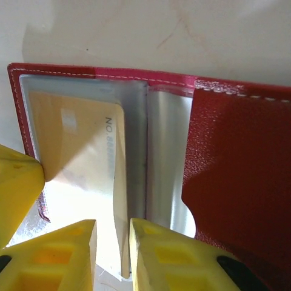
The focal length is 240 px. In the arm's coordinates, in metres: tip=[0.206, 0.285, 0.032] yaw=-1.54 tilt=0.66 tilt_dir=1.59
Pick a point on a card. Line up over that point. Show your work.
Card: at (75, 146)
Where the gripper would land: (125, 219)
Offset right in the picture ≈ -0.026 m
Offset up in the picture ≈ 0.027 m
Picture right, in the arm's axes = (cos(yaw), sin(yaw)) = (cos(-1.54), sin(-1.54)) = (0.031, -1.000)
Picture up, in the arm's axes = (-sin(yaw), cos(yaw)) = (1.000, 0.031)
Move = offset right × picture right + offset up × picture up = -0.026 × (0.031, -1.000) + 0.027 × (1.000, 0.031) = (0.026, 0.027) m
New position = tip + move = (0.206, 0.285) + (0.026, 0.027) = (0.232, 0.312) m
Length of the move = √(0.026² + 0.027²) = 0.037 m
Lined up before the move (within 0.02 m)? 0.037 ≥ 0.02, so no
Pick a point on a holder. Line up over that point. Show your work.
Holder: at (245, 170)
Where the gripper would land: (125, 219)
Offset right in the picture ≈ 0.036 m
Offset up in the picture ≈ 0.036 m
Picture right, in the arm's axes = (cos(yaw), sin(yaw)) = (cos(-1.54), sin(-1.54)) = (0.031, -1.000)
Picture up, in the arm's axes = (-sin(yaw), cos(yaw)) = (1.000, 0.031)
Move = offset right × picture right + offset up × picture up = 0.036 × (0.031, -1.000) + 0.036 × (1.000, 0.031) = (0.037, -0.035) m
New position = tip + move = (0.206, 0.285) + (0.037, -0.035) = (0.243, 0.250) m
Length of the move = √(0.037² + (-0.035)²) = 0.051 m
Lined up before the move (within 0.02 m)? 0.051 ≥ 0.02, so no
